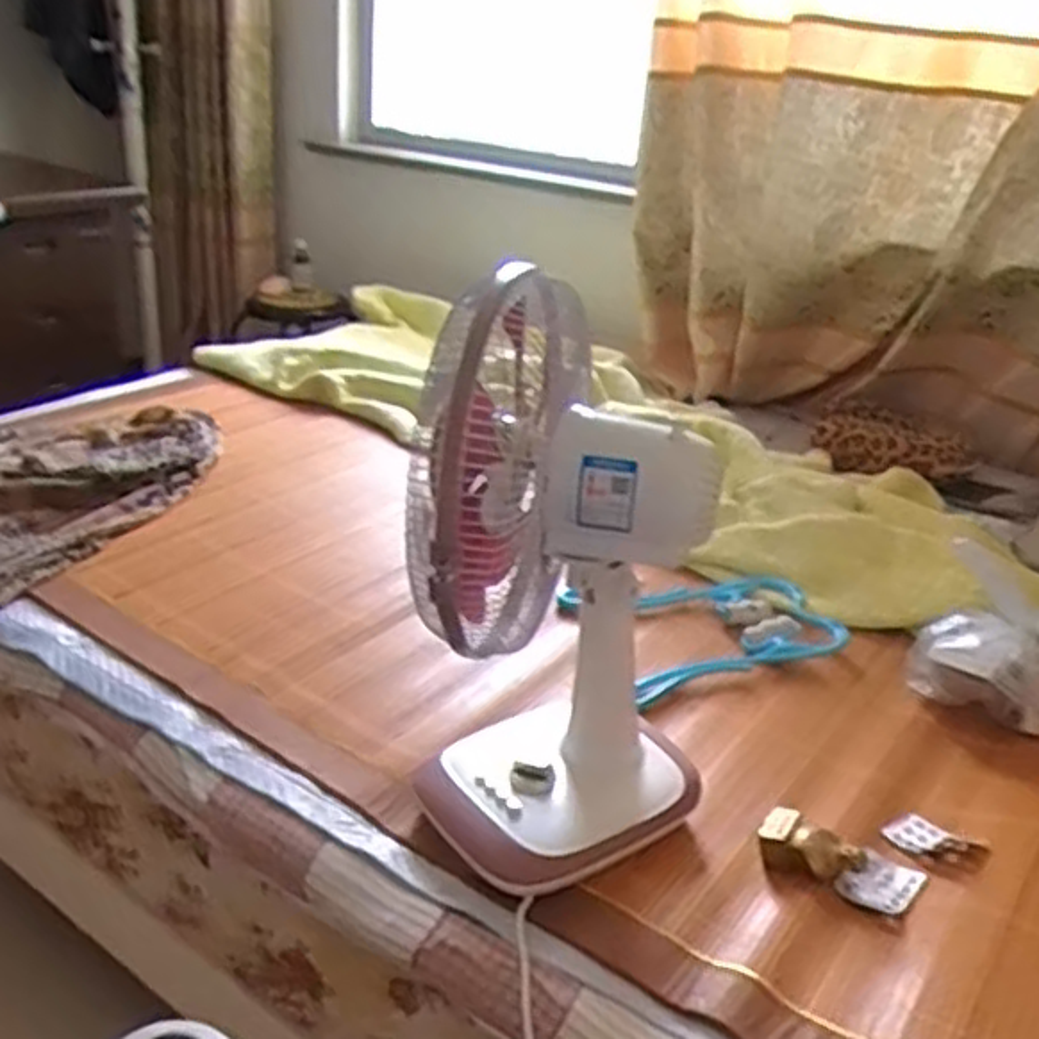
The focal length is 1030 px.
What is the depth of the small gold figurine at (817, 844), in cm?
98.0
